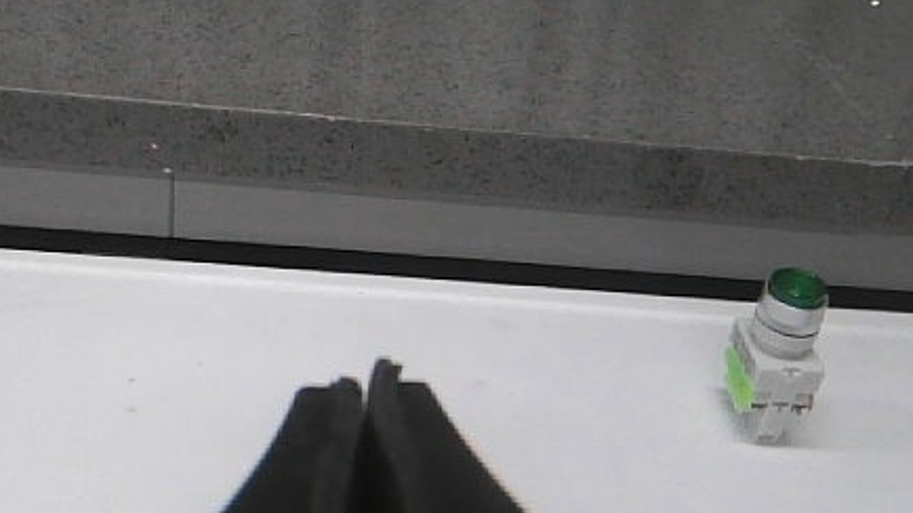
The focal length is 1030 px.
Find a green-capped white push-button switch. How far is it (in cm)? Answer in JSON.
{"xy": [779, 354], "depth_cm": 45.6}
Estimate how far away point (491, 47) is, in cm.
60.2
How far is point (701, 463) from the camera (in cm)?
46.5
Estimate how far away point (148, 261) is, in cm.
55.5
